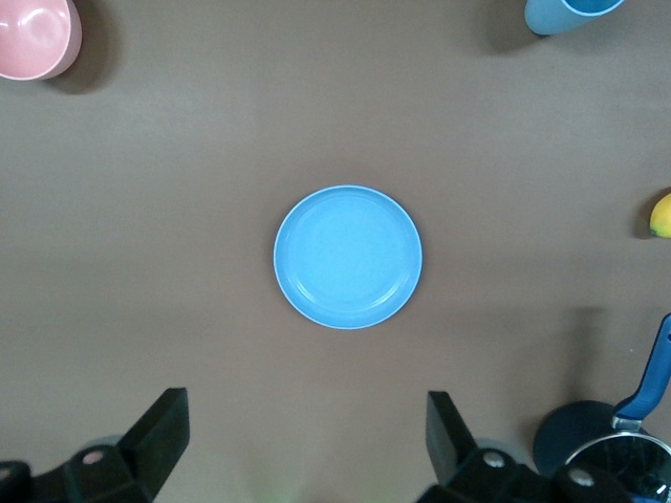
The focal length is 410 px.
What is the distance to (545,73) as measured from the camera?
1.673 feet

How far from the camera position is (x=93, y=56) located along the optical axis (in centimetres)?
52.5

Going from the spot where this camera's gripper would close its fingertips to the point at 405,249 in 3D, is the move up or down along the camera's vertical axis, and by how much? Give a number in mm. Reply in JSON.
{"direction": "up", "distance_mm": 64}

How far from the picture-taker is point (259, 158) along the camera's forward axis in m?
0.545

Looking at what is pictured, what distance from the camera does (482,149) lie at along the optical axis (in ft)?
1.746

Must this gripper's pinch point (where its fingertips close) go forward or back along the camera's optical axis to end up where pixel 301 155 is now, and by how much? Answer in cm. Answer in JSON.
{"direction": "forward", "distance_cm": 37.9}

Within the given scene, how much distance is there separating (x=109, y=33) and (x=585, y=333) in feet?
2.520

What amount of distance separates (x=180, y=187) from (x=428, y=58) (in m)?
0.369

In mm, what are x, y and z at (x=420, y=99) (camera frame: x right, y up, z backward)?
(107, 199, -522)

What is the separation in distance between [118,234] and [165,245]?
6.8 centimetres

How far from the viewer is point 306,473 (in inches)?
25.49

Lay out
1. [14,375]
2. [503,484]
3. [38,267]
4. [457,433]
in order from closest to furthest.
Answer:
[503,484], [457,433], [38,267], [14,375]

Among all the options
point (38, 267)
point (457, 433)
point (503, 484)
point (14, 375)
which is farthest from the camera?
point (14, 375)

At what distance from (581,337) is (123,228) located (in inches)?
26.60

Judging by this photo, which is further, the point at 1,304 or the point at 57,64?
the point at 1,304

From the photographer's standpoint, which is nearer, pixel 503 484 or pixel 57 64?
pixel 503 484

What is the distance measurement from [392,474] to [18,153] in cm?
72.6

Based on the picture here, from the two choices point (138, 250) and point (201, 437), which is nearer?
point (138, 250)

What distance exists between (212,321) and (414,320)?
29.6 cm

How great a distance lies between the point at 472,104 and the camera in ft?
1.708

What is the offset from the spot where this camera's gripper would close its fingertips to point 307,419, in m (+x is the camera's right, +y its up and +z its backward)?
(-0.036, -0.198, -0.463)

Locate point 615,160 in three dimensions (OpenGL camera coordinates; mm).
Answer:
(366, 122, -529)

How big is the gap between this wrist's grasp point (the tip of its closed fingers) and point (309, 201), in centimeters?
39.8

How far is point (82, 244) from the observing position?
0.579m

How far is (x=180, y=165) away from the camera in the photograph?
0.551 metres

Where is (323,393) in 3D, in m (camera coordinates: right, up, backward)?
(-0.022, -0.213, -0.616)

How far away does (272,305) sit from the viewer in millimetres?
589
